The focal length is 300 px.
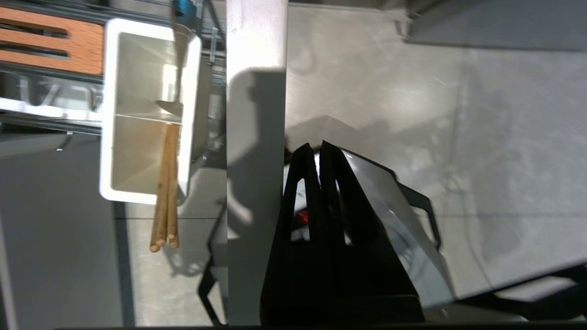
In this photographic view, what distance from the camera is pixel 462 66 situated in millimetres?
877

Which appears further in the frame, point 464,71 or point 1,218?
point 464,71

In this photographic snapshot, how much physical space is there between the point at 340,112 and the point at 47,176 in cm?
68.4

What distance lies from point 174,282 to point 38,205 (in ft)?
1.709

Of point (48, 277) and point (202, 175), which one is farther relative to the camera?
point (202, 175)

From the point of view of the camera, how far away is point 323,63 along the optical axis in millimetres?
831

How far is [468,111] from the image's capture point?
89.6 cm

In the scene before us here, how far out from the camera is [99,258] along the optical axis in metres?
0.659

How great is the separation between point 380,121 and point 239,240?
82.2 cm

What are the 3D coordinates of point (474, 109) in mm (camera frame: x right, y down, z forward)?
(561, -182, 897)

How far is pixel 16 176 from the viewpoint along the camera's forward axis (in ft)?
1.468

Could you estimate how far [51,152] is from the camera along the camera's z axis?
0.513 meters

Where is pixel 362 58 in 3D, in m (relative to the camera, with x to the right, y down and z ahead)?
(0.201, -0.316, 0.845)

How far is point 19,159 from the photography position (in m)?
0.453

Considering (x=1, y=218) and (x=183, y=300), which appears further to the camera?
(x=183, y=300)

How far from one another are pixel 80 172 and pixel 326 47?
0.668 m

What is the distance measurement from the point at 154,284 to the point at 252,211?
94.0cm

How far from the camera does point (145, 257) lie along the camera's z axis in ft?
2.817

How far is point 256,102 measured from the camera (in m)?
0.112

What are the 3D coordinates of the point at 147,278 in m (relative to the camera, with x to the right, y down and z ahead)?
(-0.435, 0.333, 0.885)

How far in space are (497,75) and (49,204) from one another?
1156mm
